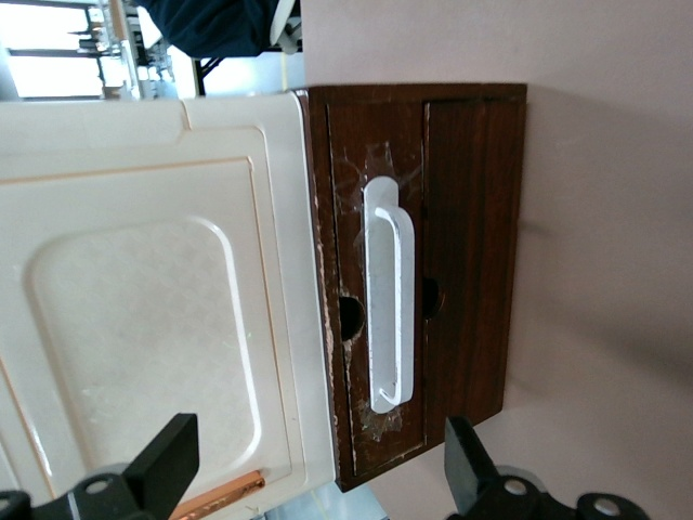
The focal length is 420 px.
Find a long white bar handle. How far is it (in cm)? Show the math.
Pixel: (388, 226)
Edges: (388, 177), (393, 407)
Size in pixels = sqrt((393 - 388)^2 + (407 - 177)^2) = 230 px
Real size ≈ 19.0 cm
Depth = focal length * real size / size in pixels = 420 * 19.0 / 230 = 34.7 cm
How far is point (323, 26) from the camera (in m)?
0.640
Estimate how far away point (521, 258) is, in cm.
41.3
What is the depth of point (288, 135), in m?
0.280
